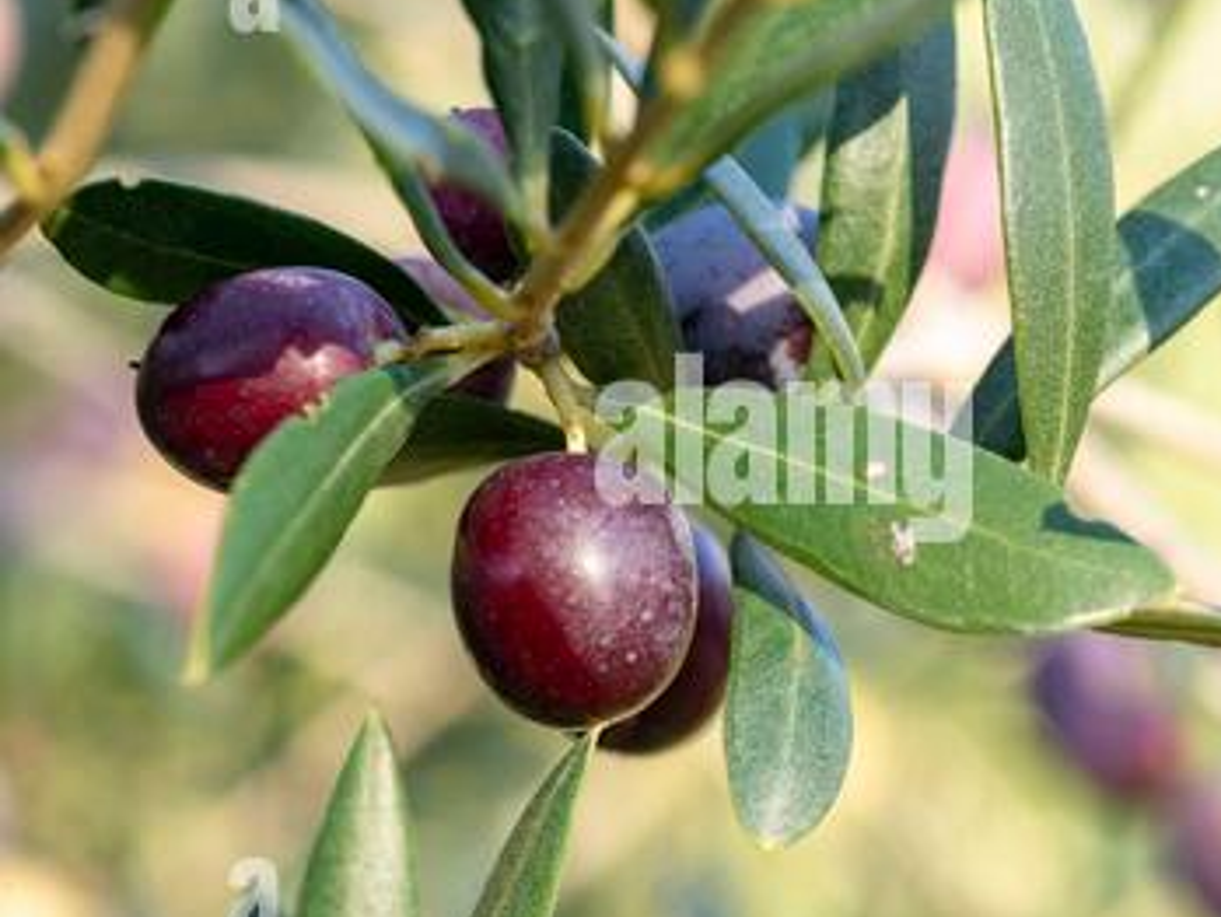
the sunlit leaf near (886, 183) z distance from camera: 343 mm
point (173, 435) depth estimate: 307 mm
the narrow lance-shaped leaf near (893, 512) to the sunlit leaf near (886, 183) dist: 51 mm
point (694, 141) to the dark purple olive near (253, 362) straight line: 45 mm
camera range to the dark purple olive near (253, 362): 303 mm
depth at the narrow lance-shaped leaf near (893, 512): 301 mm
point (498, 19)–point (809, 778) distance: 64 mm
